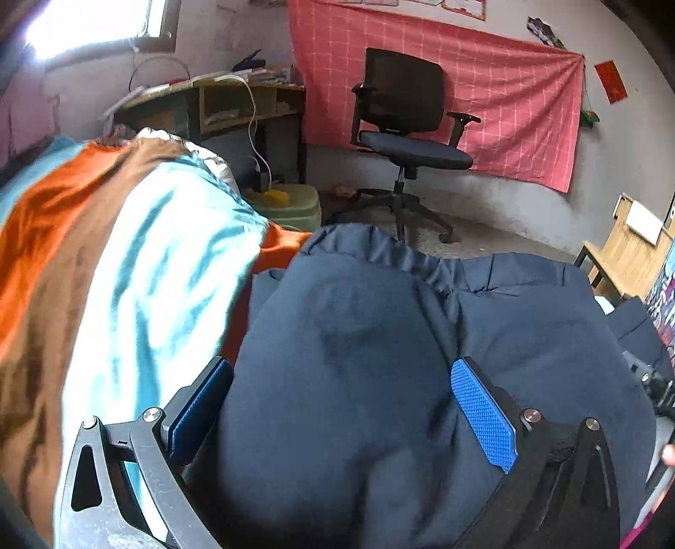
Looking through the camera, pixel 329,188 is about 1605 millimetres away.
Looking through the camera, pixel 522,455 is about 48 millimetres away.
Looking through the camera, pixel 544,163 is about 1181 millimetres away.
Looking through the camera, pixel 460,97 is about 1058 millimetres away.
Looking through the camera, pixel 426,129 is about 1136 millimetres away.
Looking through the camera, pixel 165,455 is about 48 millimetres away.
